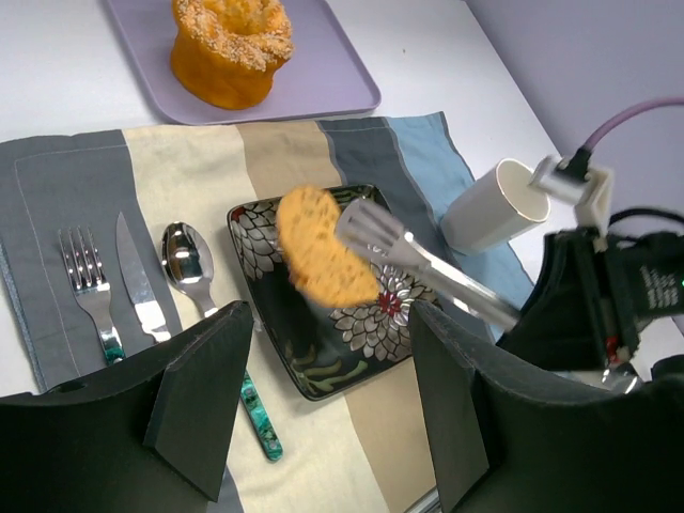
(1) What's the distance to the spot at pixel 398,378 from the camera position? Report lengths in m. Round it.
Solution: 0.41
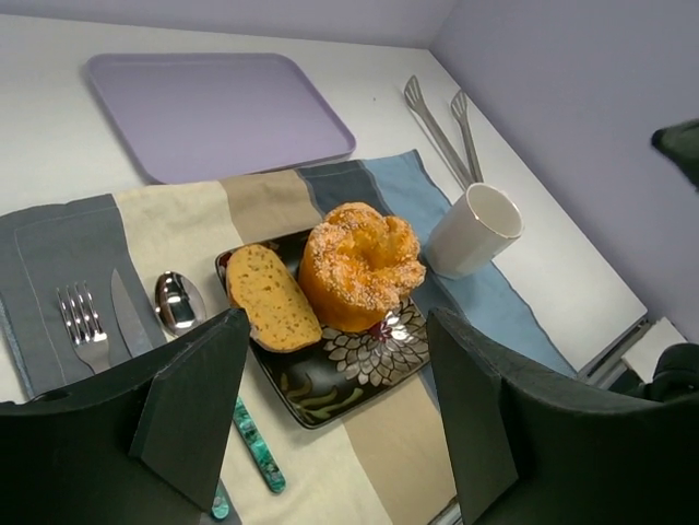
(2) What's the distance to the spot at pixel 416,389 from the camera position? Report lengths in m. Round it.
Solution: 0.44
